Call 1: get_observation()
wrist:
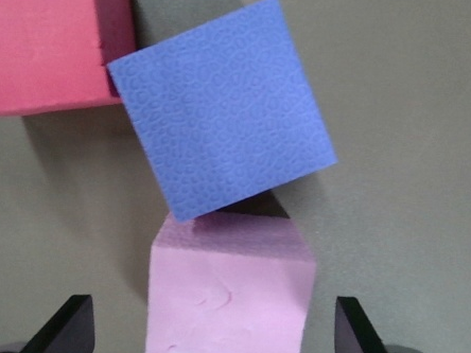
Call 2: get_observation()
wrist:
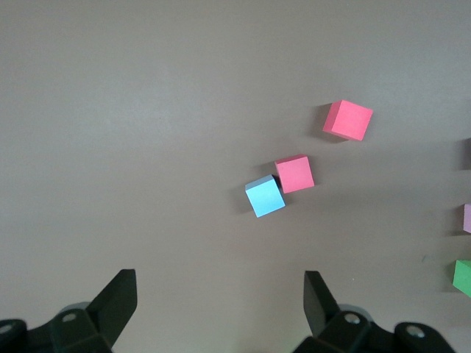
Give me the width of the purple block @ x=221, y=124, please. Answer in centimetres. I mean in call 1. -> 6.0 cm
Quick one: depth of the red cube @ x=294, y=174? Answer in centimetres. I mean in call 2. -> 54.8 cm
